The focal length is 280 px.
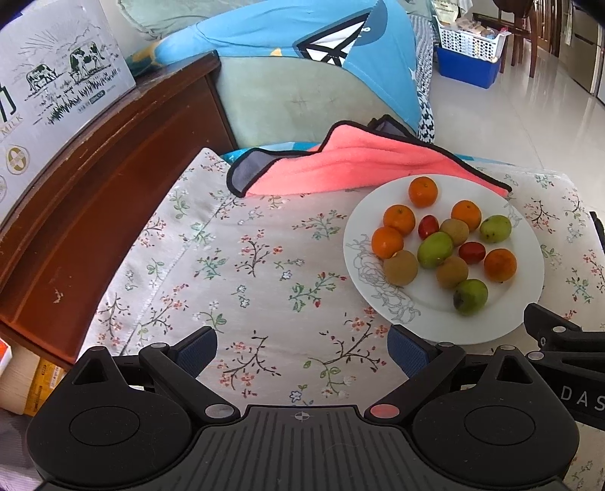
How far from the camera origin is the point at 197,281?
0.293 m

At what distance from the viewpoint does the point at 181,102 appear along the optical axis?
336mm

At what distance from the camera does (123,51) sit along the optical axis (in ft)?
1.484

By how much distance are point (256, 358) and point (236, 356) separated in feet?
0.066

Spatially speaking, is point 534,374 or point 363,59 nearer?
point 534,374

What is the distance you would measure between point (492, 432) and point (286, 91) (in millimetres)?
452

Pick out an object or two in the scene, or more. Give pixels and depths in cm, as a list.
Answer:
- cabinet (95, 196): 25.1 cm

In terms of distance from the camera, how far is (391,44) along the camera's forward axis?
26.8cm

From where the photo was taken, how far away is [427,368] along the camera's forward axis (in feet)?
0.254

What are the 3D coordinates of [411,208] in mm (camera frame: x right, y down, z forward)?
(117, -58, 288)

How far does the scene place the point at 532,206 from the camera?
0.872ft

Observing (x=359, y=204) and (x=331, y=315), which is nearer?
(x=331, y=315)

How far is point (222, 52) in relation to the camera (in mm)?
345

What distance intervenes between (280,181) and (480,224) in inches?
9.42

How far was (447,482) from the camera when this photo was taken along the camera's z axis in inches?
1.39

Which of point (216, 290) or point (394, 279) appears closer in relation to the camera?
point (394, 279)

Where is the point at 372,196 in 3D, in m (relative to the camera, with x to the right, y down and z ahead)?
(0.076, -0.072, 0.301)

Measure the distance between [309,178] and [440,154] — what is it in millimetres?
169
